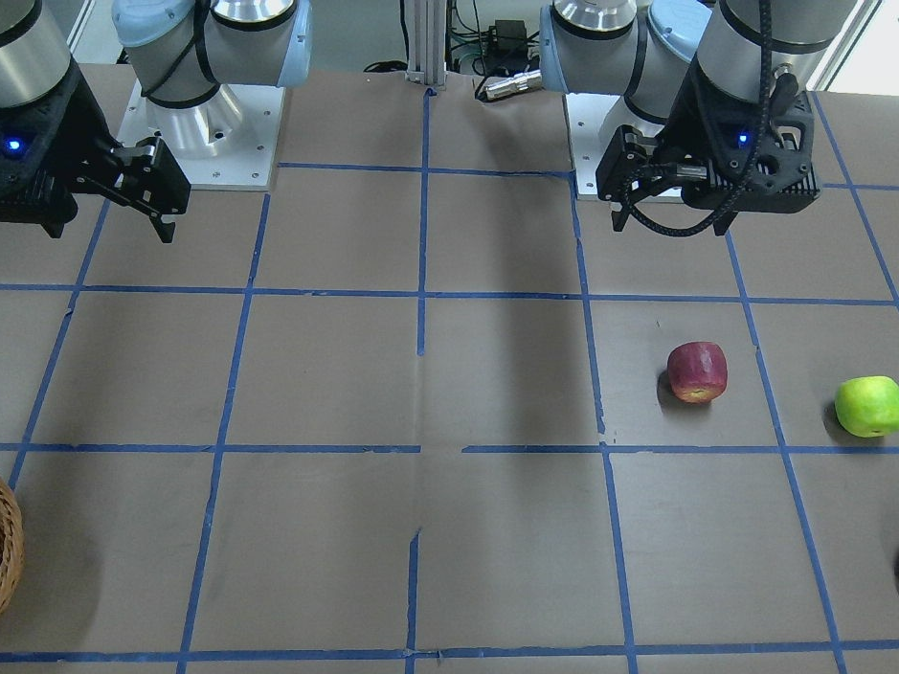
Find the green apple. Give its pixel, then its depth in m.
(865, 406), 0.840 m
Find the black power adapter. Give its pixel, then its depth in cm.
(506, 54), 222.4 cm
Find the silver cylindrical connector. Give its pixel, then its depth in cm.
(518, 82), 117.5 cm
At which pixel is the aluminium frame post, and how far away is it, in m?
(425, 57), 1.149 m
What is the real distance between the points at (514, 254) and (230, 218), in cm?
44.1
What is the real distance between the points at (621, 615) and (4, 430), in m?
0.79
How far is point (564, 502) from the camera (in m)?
0.83
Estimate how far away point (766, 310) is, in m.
0.98
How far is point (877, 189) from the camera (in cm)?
112.0
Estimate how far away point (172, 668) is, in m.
0.71
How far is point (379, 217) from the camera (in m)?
1.04
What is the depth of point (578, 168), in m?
1.09
